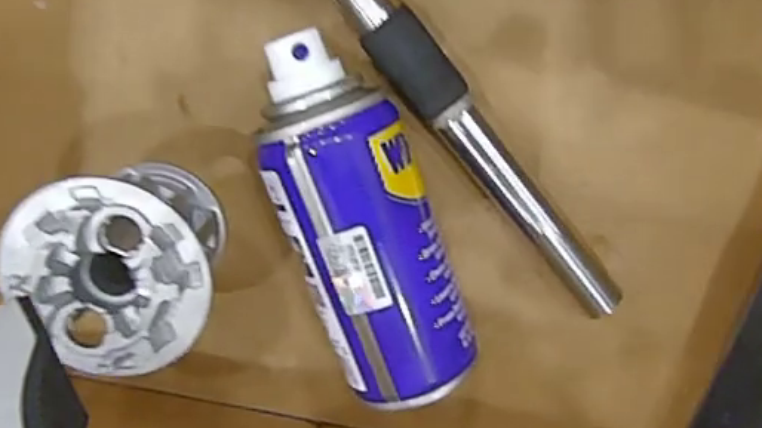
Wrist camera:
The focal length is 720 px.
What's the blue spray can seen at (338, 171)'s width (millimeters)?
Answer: 43 millimeters.
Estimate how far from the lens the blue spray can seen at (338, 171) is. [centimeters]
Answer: 20.8 centimeters.
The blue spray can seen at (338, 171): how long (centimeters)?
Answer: 12.2 centimeters.
